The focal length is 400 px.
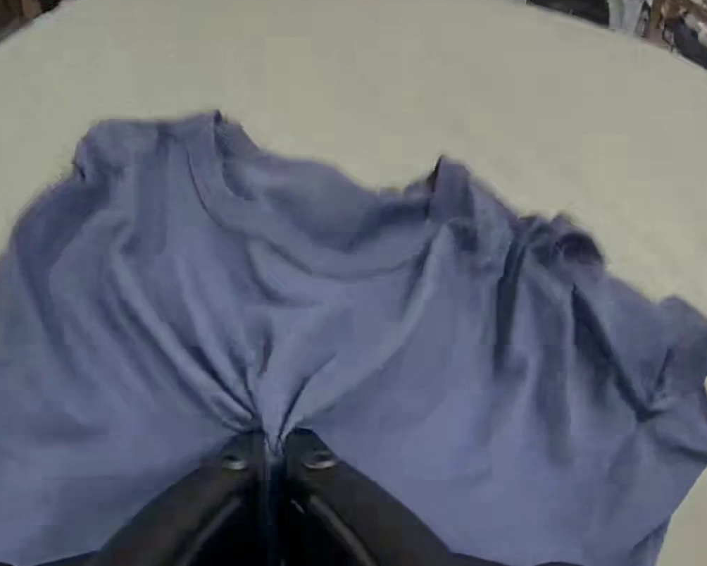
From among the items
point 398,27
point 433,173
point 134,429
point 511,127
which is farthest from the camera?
point 398,27

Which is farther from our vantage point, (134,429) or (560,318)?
(560,318)

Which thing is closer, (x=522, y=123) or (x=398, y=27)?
(x=522, y=123)

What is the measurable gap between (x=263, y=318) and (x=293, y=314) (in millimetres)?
12

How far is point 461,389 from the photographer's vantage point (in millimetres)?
162

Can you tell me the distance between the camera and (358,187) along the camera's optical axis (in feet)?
0.764

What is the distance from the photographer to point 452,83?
1.231ft

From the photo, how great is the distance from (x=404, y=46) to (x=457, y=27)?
0.158 m

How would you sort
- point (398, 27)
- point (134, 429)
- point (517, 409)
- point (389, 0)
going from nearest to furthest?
point (134, 429), point (517, 409), point (398, 27), point (389, 0)

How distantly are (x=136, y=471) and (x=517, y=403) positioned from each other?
5.97 inches

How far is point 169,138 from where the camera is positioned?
0.237 metres

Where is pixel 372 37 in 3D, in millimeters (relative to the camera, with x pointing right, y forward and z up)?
(35, 431, 296)

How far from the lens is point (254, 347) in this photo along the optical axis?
151 mm

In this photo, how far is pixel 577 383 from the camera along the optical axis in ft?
0.549

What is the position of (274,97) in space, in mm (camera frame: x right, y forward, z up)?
(-63, 314, 159)

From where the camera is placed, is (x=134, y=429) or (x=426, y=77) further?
(x=426, y=77)

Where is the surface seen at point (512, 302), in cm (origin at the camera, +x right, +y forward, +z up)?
(7.5, 18.1, -0.9)

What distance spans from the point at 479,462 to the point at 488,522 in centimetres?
2.4

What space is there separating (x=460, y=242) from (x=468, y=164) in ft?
0.409

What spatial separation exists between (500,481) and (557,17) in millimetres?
955

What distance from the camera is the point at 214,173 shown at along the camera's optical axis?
0.217 meters

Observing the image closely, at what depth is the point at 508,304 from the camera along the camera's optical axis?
182mm

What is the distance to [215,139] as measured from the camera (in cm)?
24.3
